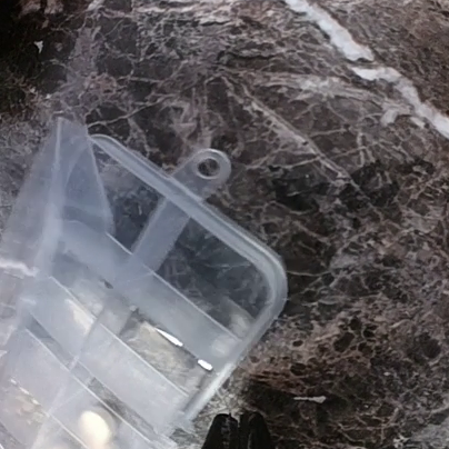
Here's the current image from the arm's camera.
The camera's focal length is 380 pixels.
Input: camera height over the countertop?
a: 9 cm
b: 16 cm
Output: a
